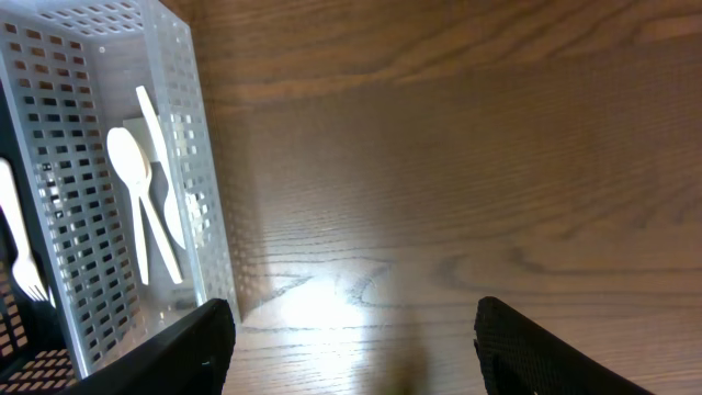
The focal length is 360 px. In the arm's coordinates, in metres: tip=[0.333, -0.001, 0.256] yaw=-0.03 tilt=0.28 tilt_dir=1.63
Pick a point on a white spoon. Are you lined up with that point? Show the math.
White spoon: pixel (143, 93)
Where the gripper would land: (355, 191)
Error right in the picture ≈ -0.208 m
Error up in the picture ≈ 0.096 m
Picture right, in the arm's axes = (cos(yaw), sin(yaw)) = (cos(-0.03), sin(-0.03)) = (1.000, -0.030)
Picture up, in the arm's axes = (-sin(yaw), cos(yaw)) = (0.030, 1.000)
Move = error right × picture right + error up × picture up = -0.208 × (1.000, -0.030) + 0.096 × (0.030, 1.000) = (-0.205, 0.102) m
New position = tip + move = (0.333, -0.001) + (-0.205, 0.102) = (0.128, 0.101) m
Length of the move = √((-0.205)² + 0.102²) = 0.229 m
Lined up (within 0.02 m)? 0.229 ≥ 0.02, so no
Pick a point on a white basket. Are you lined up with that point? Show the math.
White basket: pixel (86, 49)
Where the gripper would land: (355, 191)
Error right in the picture ≈ -0.259 m
Error up in the picture ≈ 0.136 m
Picture right, in the arm's axes = (cos(yaw), sin(yaw)) = (cos(-0.03), sin(-0.03)) = (1.000, -0.030)
Picture up, in the arm's axes = (-sin(yaw), cos(yaw)) = (0.030, 1.000)
Move = error right × picture right + error up × picture up = -0.259 × (1.000, -0.030) + 0.136 × (0.030, 1.000) = (-0.255, 0.144) m
New position = tip + move = (0.333, -0.001) + (-0.255, 0.144) = (0.078, 0.143) m
Length of the move = √((-0.255)² + 0.144²) = 0.293 m
Lined up (within 0.02 m)? 0.293 ≥ 0.02, so no
